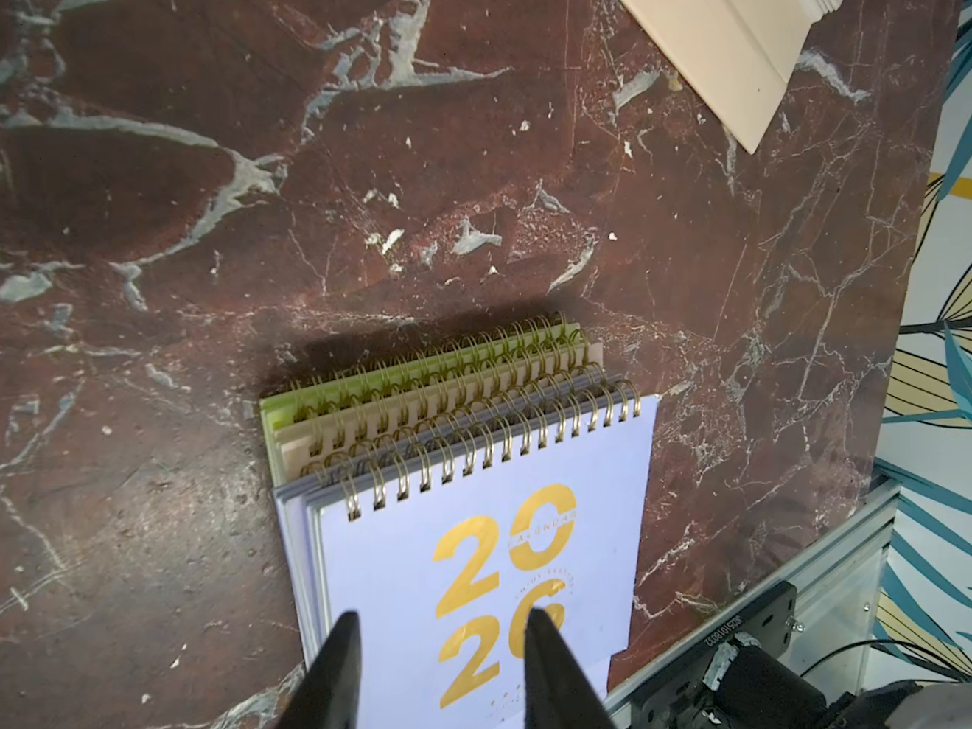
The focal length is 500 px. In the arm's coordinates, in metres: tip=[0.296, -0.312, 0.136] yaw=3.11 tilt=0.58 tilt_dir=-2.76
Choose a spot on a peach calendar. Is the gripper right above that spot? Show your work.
Peach calendar: at (701, 25)
Spot straight below the gripper: (308, 449)
Gap right in the image ≈ 0.215 m
Gap up in the image ≈ 0.160 m
Image right, in the arm's axes = (cos(yaw), sin(yaw)) = (cos(3.11), sin(3.11)) = (-1.000, 0.032)
Image up, in the arm's axes = (-sin(yaw), cos(yaw)) = (-0.032, -1.000)
Move = gap right × image right + gap up × image up = 0.215 × (-1.000, 0.032) + 0.160 × (-0.032, -1.000) = (-0.220, -0.153) m
Goal = tip + move = (0.296, -0.312) + (-0.220, -0.153) = (0.076, -0.465) m
Length of the move = √((-0.220)² + (-0.153)²) = 0.268 m
Lined up (within 0.02 m)? 0.268 ≥ 0.02, so no
